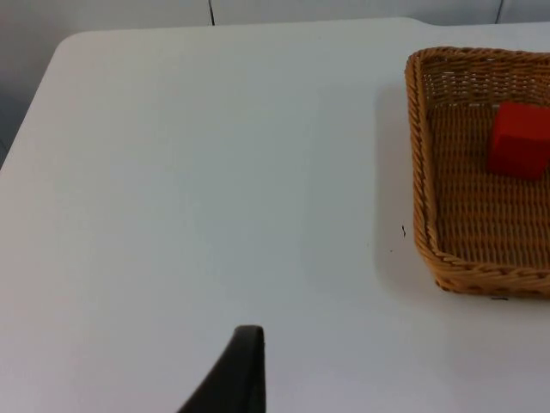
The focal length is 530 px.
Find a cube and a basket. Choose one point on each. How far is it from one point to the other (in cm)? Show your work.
Cube: at (520, 139), depth ≈ 47.1 cm
Basket: at (417, 156), depth ≈ 46.3 cm
Offset in the image plane ≈ 9.4 cm
Depth offset = 47.1 − 46.3 = 0.8 cm
Straight-line distance = √(offset in the image plane² + depth offset²) = √(9.4² + 0.8²) = 9.4 cm
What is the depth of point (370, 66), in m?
0.662
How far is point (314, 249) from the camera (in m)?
0.482
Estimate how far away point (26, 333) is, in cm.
43.8
